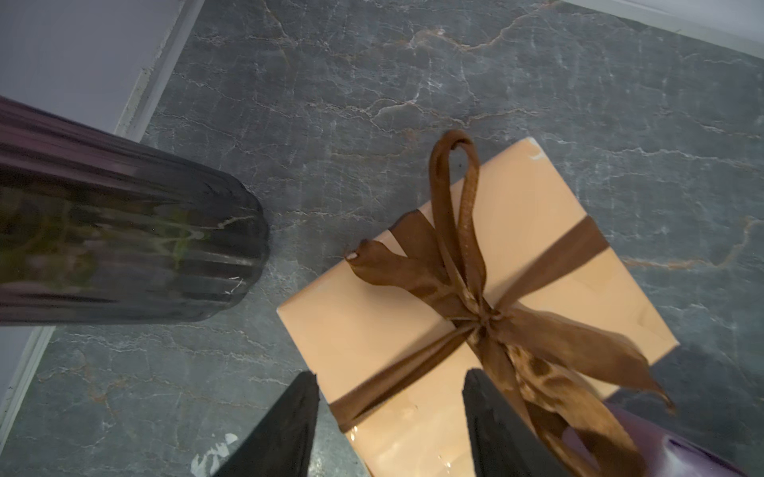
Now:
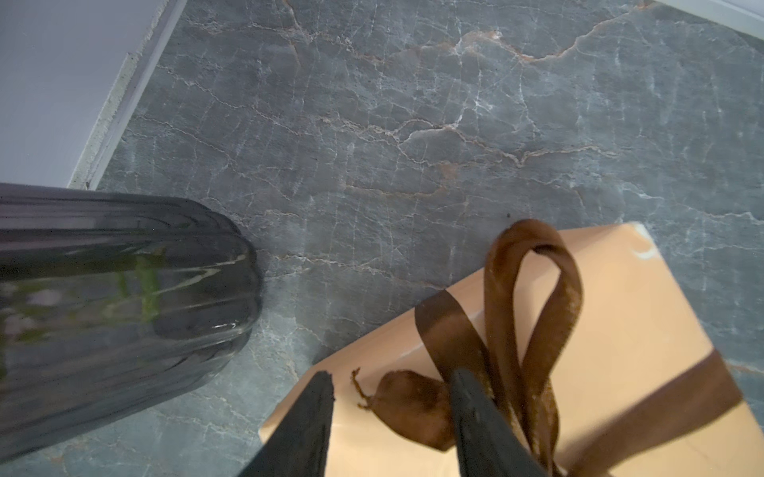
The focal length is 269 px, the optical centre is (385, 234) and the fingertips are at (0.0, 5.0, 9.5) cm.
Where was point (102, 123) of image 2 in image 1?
[121, 127]
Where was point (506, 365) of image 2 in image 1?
[447, 234]
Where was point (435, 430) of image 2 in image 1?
[403, 278]
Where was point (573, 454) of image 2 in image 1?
[497, 294]
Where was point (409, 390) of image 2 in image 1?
[382, 259]
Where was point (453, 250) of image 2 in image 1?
[419, 196]
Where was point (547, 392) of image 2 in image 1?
[474, 250]
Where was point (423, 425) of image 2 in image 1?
[393, 281]
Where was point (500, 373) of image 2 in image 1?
[441, 239]
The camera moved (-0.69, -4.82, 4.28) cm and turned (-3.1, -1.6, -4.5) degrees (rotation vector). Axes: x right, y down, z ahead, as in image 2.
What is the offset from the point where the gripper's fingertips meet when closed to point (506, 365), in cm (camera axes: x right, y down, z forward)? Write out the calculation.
In image 1: (447, 234)
Lens distortion: small
Without the rotation = (447, 234) rotated by (3.1, 1.6, 4.5) degrees = (455, 225)
Disparity in y = 225 − 365 = -140 px
Pixels from centre = 225 − 234 = -9 px
Depth = (focal length × move down − pixels from centre × move ahead) / disparity = (269 × (-4.82) − (-9) × 4.28) / (-140) = (-1296.58 − (-38.52)) / (-140) = -1258.06 / (-140) = 9.0 cm
Right of the camera ≈ 4.1 cm
Down from the camera ≈ 4.1 cm
Offset = (right, down, depth) − fingertips = (4.1, 4.1, 9.0) − (0.0, 5.0, 9.5) = (4.1, -0.9, -0.5) cm
Between the fingers? maybe
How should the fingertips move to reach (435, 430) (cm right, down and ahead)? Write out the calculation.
In image 1: (403, 278)
Lens distortion: small
Without the rotation = (403, 278) rotated by (3.1, 1.6, 4.5) degrees = (407, 265)
Disparity in y = 265 − 430 = -165 px
Pixels from centre = 265 − 234 = 31 px
Depth = (focal length × move down − pixels from centre × move ahead) / disparity = (269 × (-4.82) − 31 × 4.28) / (-165) = (-1296.58 − 132.68) / (-165) = -1429.26 / (-165) = 8.7 cm
Right of the camera ≈ 1.6 cm
Down from the camera ≈ 5.9 cm
Offset = (right, down, depth) − fingertips = (1.6, 5.9, 8.7) − (0.0, 5.0, 9.5) = (1.6, 0.9, -0.8) cm
Between the fingers? yes
